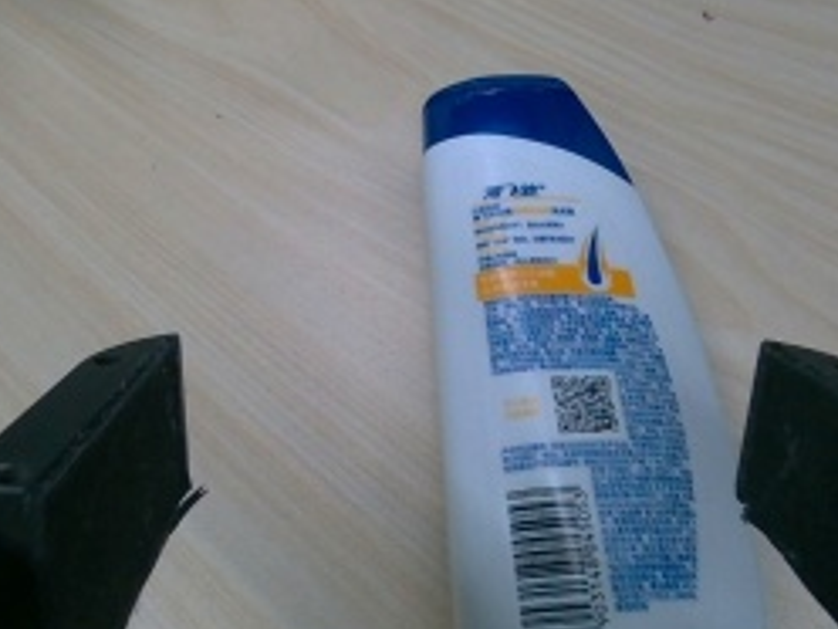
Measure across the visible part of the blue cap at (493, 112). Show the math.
Real size ≈ 4.5 cm
Endpoints: (428, 102), (598, 130)
Size in pixels = √((598 − 428)² + (130 − 102)²) = 172 px
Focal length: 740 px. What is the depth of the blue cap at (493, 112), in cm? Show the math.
Depth = focal length × real size / size in pixels = 740 × 4.5 / 172 = 19.4 cm
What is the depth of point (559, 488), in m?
0.137
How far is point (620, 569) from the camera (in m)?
0.130
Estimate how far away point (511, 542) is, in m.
0.135
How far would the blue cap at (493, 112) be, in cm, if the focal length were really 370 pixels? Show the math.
Depth = focal length × real size / size in pixels = 370 × 4.5 / 172 = 9.7 cm
